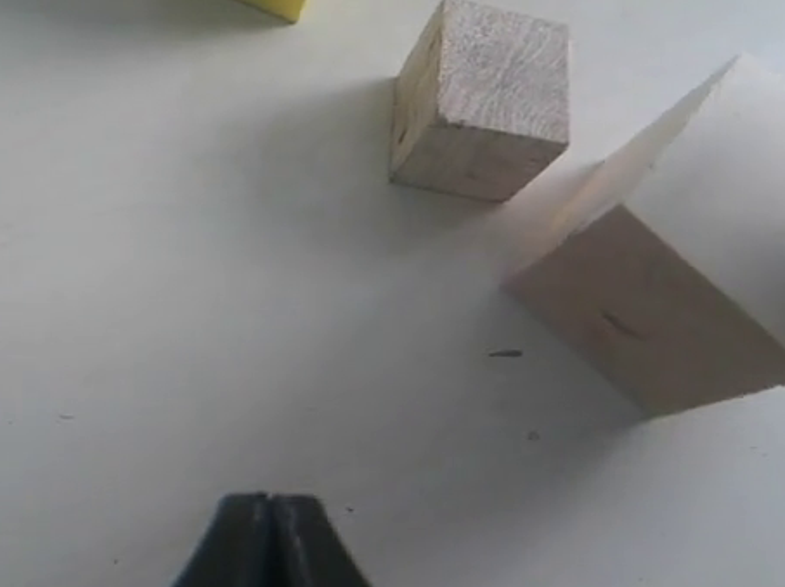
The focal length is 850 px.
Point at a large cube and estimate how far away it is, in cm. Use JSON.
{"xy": [690, 267], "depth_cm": 25.6}
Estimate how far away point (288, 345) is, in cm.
31.2
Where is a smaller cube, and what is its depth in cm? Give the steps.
Pixel: (484, 94)
Opposite edges: (464, 196), (503, 8)
Size in pixels = sqrt((503 - 464)**2 + (196 - 8)**2) = 192 px
Real size ~ 6.9 cm
Depth = focal length * real size / size in pixels = 850 * 6.9 / 192 = 30.5 cm
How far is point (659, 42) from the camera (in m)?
0.382
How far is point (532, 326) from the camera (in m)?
0.333
